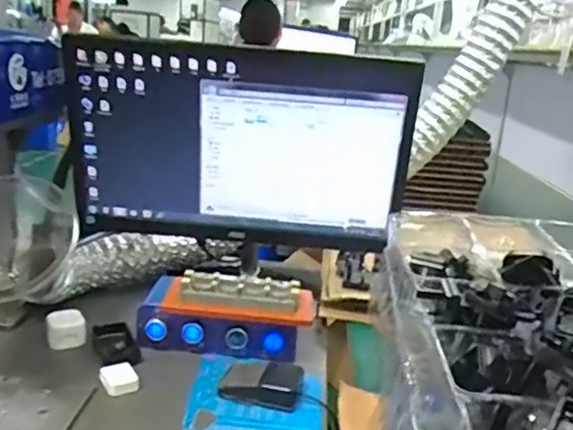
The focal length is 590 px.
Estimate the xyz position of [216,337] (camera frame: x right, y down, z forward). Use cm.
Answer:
(-9.4, 16.5, 79.8)

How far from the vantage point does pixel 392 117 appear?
0.78 m

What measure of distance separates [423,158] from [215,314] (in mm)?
539

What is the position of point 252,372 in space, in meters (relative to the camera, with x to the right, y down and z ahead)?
(-0.044, 0.202, 0.759)

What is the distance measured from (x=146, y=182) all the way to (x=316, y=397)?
403mm

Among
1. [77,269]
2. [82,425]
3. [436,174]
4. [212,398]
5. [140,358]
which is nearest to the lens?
[82,425]

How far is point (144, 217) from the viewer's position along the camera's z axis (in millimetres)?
874

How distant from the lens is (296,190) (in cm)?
87.8

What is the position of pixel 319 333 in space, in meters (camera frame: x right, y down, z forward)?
(0.050, 0.179, 0.898)

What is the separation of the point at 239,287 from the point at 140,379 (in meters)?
0.17

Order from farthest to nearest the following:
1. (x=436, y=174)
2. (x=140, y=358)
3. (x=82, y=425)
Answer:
(x=436, y=174), (x=140, y=358), (x=82, y=425)

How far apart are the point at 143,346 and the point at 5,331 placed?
20.4 cm

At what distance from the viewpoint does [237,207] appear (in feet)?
2.88

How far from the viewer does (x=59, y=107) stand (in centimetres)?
85.3

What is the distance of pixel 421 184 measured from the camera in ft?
4.93

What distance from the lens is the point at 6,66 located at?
664 mm

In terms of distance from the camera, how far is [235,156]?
0.83m

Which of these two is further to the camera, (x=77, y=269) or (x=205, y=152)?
(x=77, y=269)

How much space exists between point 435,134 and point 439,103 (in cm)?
5.8

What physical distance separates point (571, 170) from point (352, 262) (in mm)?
1442

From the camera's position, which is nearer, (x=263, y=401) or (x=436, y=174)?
(x=263, y=401)

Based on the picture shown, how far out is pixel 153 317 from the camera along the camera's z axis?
0.81 meters

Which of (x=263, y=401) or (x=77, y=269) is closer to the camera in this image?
(x=263, y=401)
